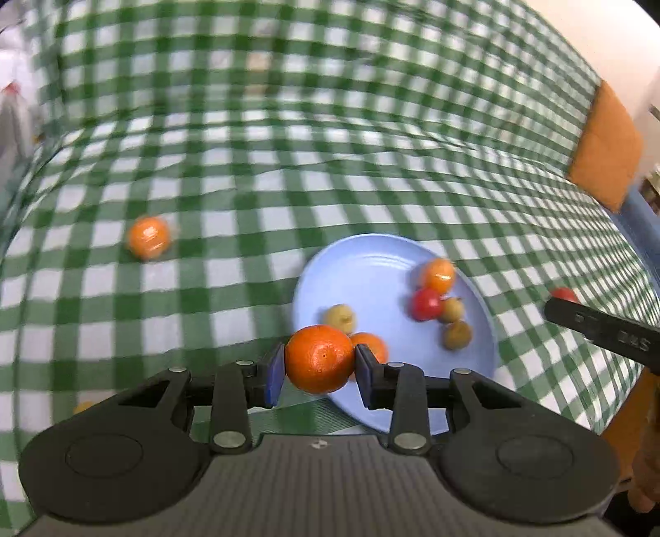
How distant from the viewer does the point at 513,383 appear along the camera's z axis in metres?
0.270

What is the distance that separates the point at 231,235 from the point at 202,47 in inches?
12.65

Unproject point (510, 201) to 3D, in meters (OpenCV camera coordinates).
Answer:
(0.367, -0.146, 0.507)

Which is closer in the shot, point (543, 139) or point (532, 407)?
point (532, 407)

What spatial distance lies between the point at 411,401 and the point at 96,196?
14.38 inches

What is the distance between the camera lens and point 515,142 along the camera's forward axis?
0.645 m

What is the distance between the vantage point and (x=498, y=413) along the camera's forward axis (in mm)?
64

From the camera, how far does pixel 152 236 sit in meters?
0.242

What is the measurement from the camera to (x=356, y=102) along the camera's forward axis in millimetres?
501

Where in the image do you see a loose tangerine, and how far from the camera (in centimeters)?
(149,238), 24.0 centimeters

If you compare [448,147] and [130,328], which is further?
[448,147]

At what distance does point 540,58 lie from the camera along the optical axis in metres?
0.485

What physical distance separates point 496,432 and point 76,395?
26.0 centimetres

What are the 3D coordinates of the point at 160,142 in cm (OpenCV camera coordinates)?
(-22.2, -18.4, 35.3)

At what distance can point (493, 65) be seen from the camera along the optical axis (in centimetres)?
48.5

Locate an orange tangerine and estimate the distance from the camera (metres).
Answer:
(320, 351), 0.138 metres

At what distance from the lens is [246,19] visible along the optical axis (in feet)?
1.091

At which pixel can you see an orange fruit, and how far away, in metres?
(438, 275), 0.290 metres

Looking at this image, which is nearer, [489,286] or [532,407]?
[532,407]

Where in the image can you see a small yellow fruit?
(83, 407)

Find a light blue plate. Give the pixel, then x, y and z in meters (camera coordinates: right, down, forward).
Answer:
(363, 281), at (0.040, 0.005, 0.297)

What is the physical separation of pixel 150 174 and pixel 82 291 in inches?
6.65
